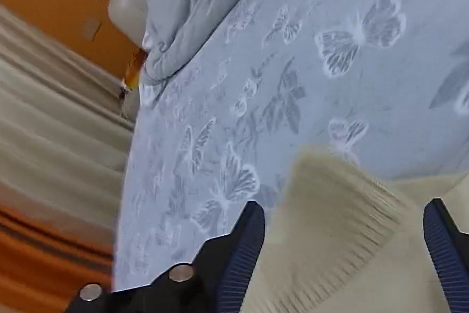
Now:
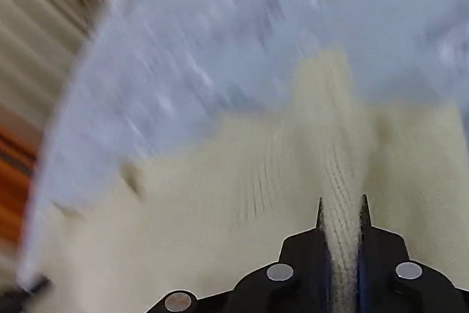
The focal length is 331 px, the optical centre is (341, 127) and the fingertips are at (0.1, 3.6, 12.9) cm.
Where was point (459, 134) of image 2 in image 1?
out of view
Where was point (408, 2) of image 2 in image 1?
[415, 57]
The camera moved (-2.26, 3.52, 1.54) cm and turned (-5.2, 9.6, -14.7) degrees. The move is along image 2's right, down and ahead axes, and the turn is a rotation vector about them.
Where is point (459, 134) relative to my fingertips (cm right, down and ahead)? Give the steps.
Match in image 1: out of view, so can't triangulate
Estimated depth ≈ 17.6 cm
Right of the camera ≈ 6.5 cm
Down from the camera ≈ 0.4 cm
From the fingertips = (right, down, depth) - fingertips = (6.5, 0.4, 17.6) - (0.1, 3.6, 12.9) = (6.4, -3.2, 4.7) cm
Would the fingertips close on that exact spot? no
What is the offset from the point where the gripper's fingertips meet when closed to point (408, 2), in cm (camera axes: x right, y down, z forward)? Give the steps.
Match in image 1: (415, 57)
Lens distortion: too large to triangulate
Estimated depth ≈ 27.2 cm
Right of the camera ≈ 5.8 cm
Down from the camera ≈ -11.0 cm
From the fingertips = (right, down, depth) - fingertips = (5.8, -11.0, 27.2) - (0.1, 3.6, 12.9) = (5.7, -14.6, 14.3) cm
Would the fingertips close on that exact spot? no
